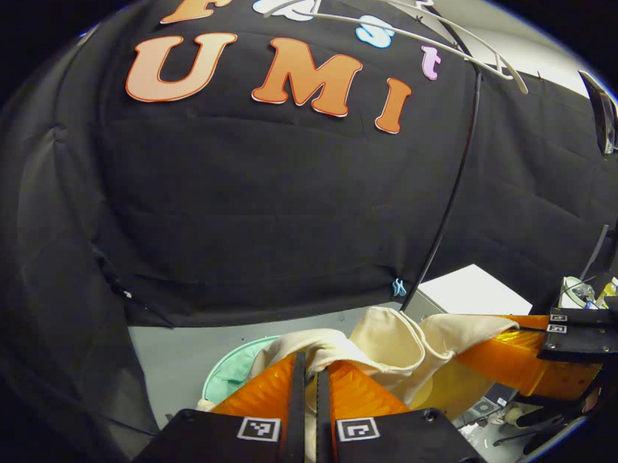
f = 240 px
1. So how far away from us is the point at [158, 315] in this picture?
82.7 cm.
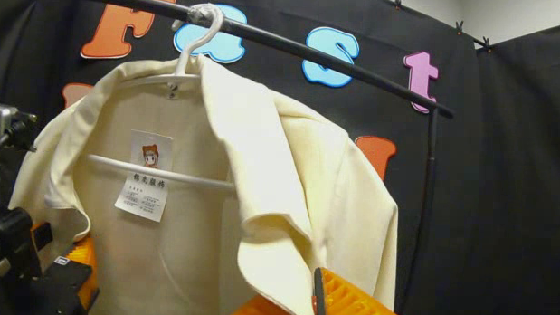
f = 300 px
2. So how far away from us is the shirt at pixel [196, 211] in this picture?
24.4 cm.
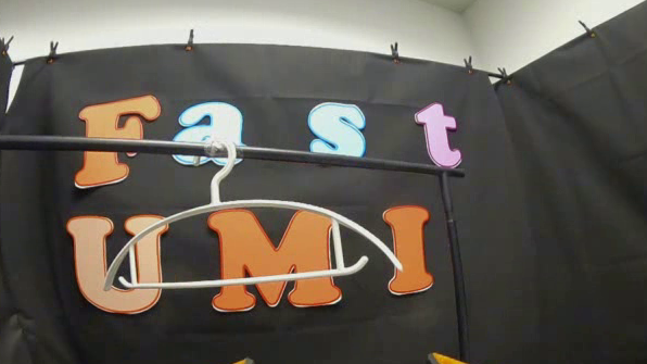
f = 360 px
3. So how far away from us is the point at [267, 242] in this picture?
100.1 cm.
